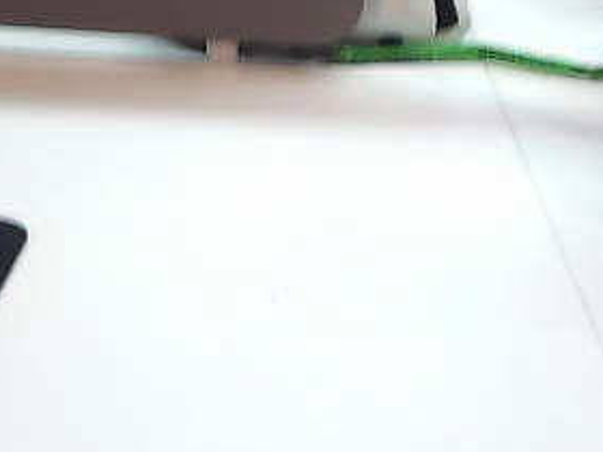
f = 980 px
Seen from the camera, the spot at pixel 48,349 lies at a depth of 41 centimetres.
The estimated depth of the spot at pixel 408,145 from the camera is 62 centimetres.
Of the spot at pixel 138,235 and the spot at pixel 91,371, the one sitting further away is the spot at pixel 138,235.
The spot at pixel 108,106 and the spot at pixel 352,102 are 17 centimetres apart.
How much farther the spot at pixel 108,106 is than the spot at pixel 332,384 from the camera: 24 centimetres.
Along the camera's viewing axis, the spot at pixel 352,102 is 68 centimetres out.
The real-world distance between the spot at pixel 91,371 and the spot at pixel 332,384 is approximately 10 centimetres.
